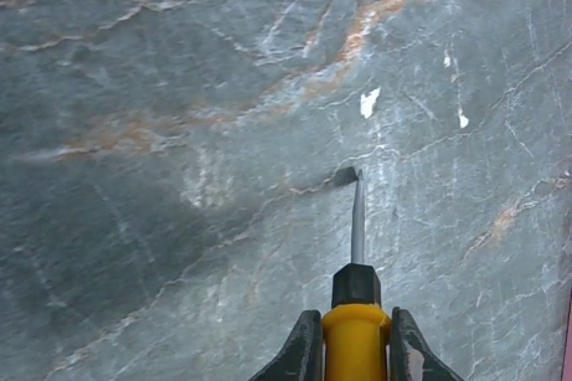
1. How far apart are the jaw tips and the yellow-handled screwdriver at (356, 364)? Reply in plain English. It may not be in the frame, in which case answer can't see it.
approx 33 mm
